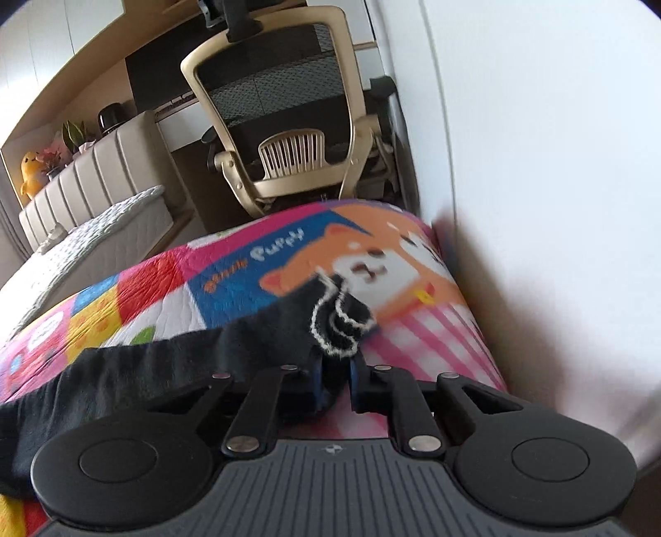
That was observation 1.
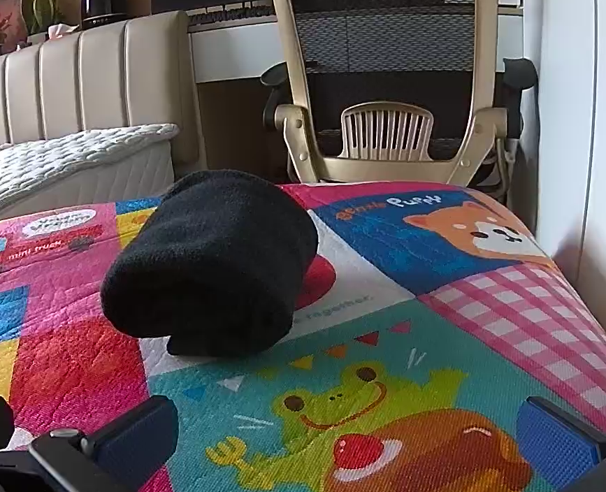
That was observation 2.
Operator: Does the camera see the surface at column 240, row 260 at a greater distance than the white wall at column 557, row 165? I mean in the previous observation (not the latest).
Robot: yes
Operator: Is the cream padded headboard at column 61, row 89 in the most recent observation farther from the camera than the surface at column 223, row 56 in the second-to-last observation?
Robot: yes
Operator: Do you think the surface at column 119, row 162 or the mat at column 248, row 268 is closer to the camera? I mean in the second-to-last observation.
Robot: mat at column 248, row 268
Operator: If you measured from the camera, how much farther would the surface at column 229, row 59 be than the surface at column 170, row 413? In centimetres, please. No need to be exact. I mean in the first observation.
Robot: 53
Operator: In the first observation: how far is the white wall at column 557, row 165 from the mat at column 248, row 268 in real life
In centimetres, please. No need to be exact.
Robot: 27
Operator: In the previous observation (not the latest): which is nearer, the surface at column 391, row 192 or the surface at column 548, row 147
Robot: surface at column 548, row 147
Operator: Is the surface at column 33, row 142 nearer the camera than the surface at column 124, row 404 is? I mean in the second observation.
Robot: no
